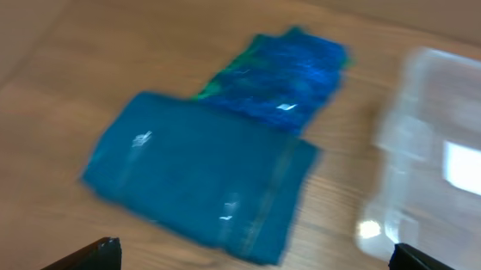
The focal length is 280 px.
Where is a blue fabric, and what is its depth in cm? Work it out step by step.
Location: (200, 168)
Endpoints: (101, 136), (295, 206)
Size in the image = sqrt((295 - 101)^2 + (206 - 136)^2) = 206 px
Physical size ≈ 28.7 cm
Depth = focal length * physical size / size in the image = 280 * 28.7 / 206 = 39.0 cm
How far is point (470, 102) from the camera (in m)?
0.414
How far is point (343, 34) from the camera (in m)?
0.560
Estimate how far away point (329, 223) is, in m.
0.408
